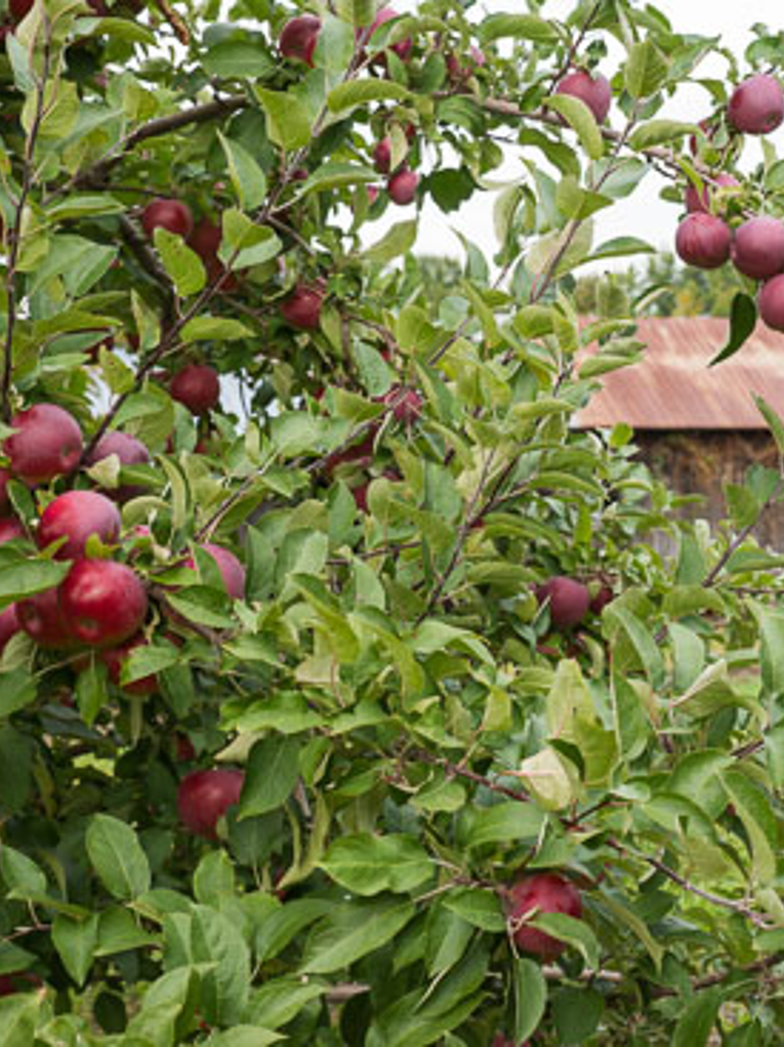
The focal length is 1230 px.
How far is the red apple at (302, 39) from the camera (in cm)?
183.3
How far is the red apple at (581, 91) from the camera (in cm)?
196.4
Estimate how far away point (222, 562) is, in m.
1.263
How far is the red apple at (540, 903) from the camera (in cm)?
113.7
